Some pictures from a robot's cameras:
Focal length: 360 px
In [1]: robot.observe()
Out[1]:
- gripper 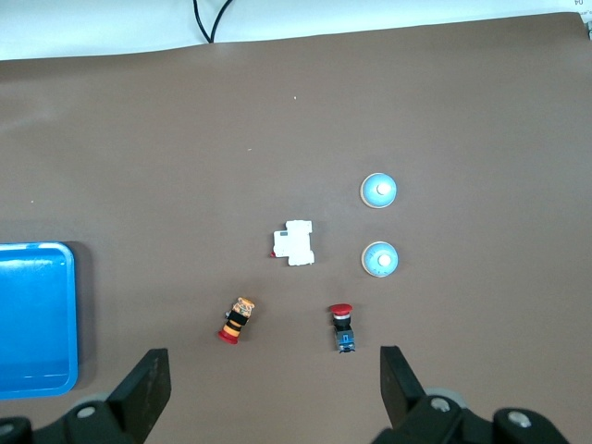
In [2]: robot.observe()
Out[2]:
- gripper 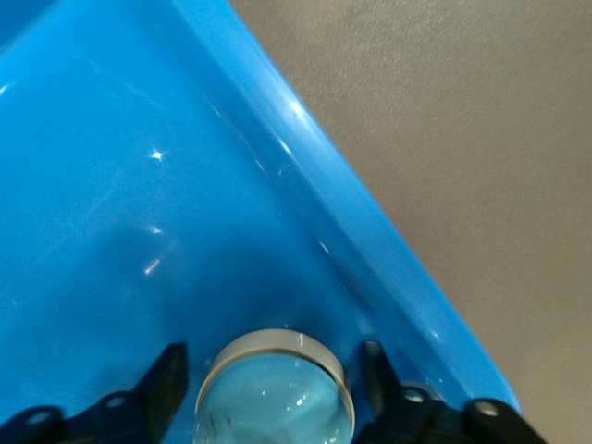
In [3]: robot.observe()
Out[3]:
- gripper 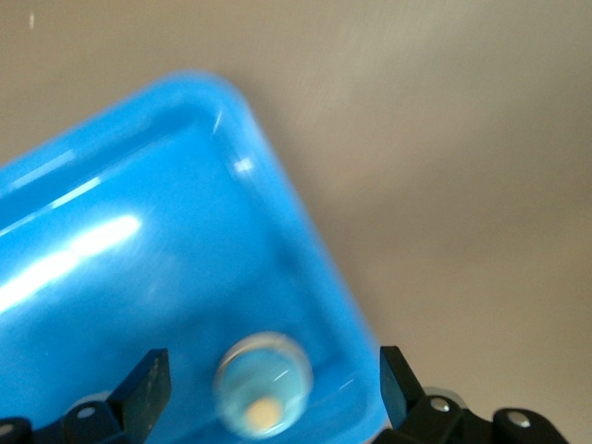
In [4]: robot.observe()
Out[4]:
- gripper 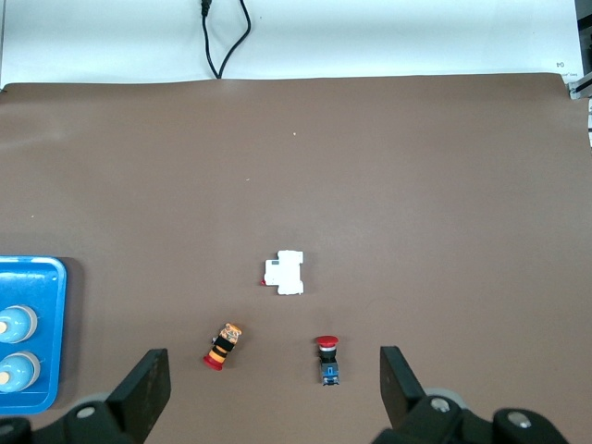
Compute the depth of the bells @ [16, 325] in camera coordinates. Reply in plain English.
The scene depth at the bells @ [16, 325] is 594 millimetres.
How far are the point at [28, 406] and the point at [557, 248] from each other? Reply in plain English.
The point at [557, 248] lies at a distance from the point at [28, 406] of about 1003 millimetres.
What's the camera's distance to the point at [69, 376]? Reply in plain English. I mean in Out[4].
The image puts the point at [69, 376] at a depth of 632 millimetres.
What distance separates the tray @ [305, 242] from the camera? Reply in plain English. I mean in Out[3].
Relative to the camera, the tray @ [305, 242] sits at a depth of 215 millimetres.
